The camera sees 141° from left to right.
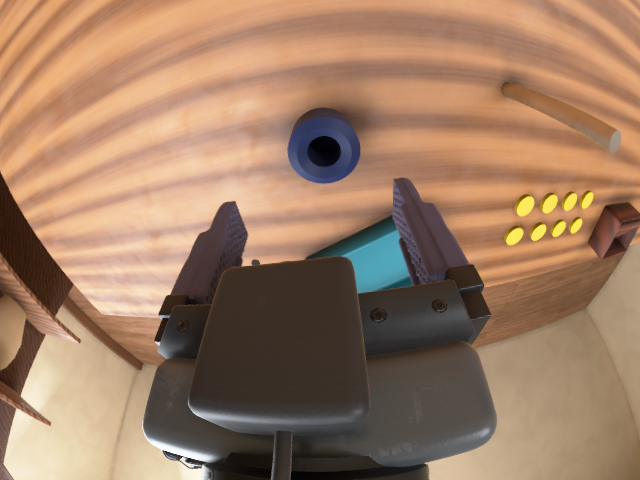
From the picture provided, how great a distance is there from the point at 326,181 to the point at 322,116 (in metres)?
0.053

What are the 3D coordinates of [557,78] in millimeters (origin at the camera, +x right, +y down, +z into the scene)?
(251, -171, 152)

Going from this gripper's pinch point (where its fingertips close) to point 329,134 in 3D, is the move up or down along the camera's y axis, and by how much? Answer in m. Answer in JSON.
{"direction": "up", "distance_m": 0.058}

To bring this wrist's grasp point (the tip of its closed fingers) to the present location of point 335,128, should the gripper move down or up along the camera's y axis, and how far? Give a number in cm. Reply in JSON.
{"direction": "up", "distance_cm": 6.0}

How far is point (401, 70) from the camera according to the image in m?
0.175

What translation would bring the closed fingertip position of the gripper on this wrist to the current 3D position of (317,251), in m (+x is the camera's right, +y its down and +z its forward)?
(0.000, 0.033, 0.145)

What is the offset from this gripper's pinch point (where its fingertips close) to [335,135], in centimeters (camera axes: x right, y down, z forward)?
(1.4, -5.7, 2.2)

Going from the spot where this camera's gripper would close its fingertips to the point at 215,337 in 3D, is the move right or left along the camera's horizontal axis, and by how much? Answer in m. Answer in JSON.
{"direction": "left", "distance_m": 0.017}

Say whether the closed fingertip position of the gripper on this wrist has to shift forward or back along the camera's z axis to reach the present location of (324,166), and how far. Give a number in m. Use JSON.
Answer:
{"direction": "forward", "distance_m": 0.042}

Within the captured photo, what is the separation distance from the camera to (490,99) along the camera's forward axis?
18.3 centimetres

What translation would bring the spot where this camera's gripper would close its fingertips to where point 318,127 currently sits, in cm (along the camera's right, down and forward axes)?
(0.2, -6.0, 1.6)

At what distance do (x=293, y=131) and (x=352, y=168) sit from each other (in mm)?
54

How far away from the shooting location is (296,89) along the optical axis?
188 millimetres

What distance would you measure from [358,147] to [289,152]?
52 millimetres

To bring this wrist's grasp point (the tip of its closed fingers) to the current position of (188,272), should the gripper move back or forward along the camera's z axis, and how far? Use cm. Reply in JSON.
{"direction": "back", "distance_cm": 5.1}

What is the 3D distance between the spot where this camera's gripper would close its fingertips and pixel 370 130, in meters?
0.105

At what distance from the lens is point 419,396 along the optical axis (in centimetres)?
4.8

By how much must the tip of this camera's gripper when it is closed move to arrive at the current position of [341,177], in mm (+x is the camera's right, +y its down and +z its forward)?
(20, -30, 46)

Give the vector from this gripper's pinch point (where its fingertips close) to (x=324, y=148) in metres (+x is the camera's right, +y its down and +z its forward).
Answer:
(0.007, -0.061, 0.063)

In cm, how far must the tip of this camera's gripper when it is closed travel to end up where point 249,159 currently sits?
11.0
